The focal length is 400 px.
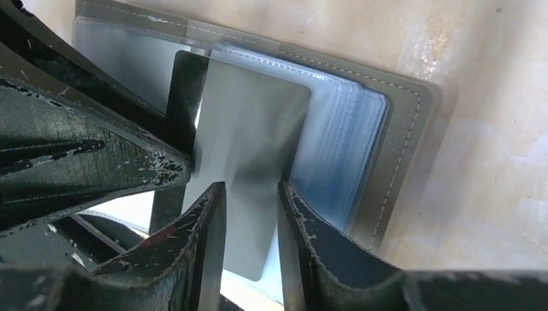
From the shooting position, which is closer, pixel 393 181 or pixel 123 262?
pixel 123 262

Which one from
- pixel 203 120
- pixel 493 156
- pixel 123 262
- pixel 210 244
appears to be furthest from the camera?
pixel 203 120

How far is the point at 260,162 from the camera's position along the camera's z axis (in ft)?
0.54

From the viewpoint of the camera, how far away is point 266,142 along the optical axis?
162 millimetres

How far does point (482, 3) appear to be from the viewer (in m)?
0.11

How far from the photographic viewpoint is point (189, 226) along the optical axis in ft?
0.32

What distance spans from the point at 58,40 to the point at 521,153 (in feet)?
0.52

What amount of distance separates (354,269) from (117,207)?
16.0 cm

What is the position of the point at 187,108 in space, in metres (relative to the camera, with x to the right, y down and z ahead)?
(-0.038, -0.021, 0.174)

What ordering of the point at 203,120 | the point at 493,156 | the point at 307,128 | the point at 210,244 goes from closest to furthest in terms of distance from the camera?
the point at 210,244 < the point at 493,156 < the point at 307,128 < the point at 203,120

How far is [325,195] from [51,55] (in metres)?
0.11

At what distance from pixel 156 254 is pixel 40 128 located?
7.6cm

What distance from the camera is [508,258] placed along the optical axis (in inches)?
4.96

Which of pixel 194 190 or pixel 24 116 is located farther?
pixel 194 190

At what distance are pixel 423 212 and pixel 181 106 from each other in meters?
0.11

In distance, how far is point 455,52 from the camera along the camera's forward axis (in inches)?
4.75

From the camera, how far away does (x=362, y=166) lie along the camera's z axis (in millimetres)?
146

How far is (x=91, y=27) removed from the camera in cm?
19.7

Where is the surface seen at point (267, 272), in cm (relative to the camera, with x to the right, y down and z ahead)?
(-0.3, 5.1, 17.7)

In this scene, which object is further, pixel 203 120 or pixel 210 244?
pixel 203 120

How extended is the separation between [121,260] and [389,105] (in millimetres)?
95

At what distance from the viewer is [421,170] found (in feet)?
0.44

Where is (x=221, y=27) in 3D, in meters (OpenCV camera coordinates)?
(-0.022, -0.052, 0.158)
